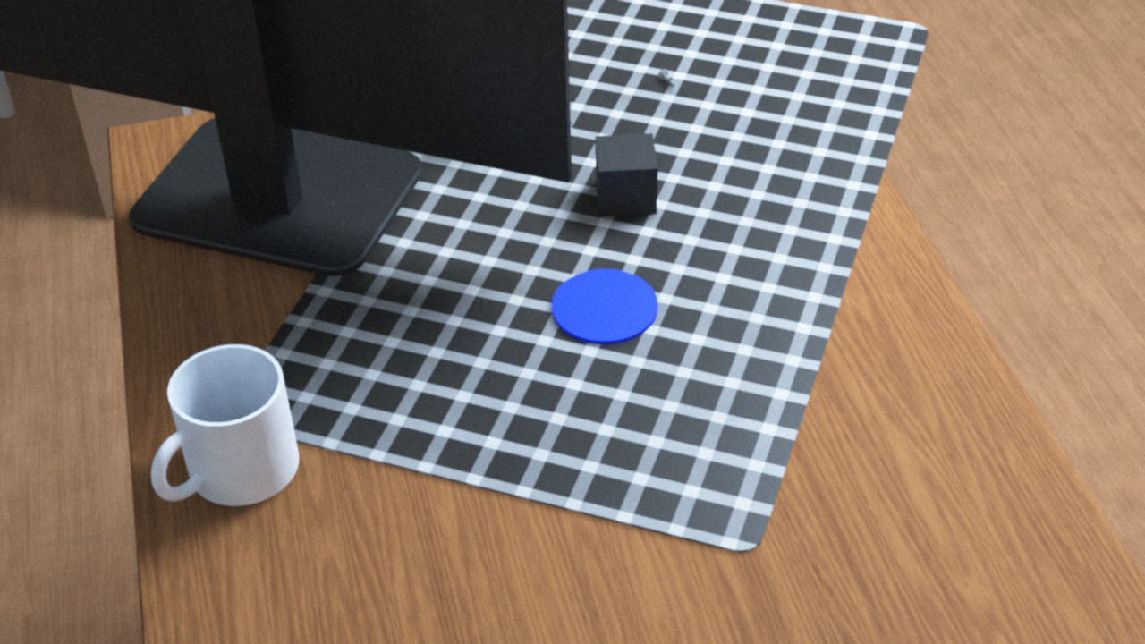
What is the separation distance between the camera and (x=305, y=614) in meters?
1.106

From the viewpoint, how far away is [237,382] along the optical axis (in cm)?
119.8

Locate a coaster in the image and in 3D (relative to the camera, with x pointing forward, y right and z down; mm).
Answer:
[605, 307], at (1315, 26, -12)

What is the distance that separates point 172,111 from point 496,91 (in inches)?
49.18

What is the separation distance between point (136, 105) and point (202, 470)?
4.397 ft

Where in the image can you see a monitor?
(316, 82)

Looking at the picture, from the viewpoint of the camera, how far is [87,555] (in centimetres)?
201.9

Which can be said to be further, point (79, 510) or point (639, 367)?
point (79, 510)

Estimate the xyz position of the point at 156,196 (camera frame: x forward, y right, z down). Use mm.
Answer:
(1421, -362, -109)

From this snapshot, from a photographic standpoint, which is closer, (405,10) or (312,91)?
(405,10)

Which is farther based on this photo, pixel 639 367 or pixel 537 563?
pixel 639 367

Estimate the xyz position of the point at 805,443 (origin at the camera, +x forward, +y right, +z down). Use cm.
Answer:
(121.2, 17.3, 9.0)

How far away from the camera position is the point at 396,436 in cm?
122.1

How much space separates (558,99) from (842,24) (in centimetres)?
47.2

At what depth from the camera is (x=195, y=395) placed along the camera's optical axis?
1185 mm

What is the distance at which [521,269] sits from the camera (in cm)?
135.7

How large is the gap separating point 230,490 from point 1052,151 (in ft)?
5.817

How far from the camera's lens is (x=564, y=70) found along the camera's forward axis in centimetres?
123.3

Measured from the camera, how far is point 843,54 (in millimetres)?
1578
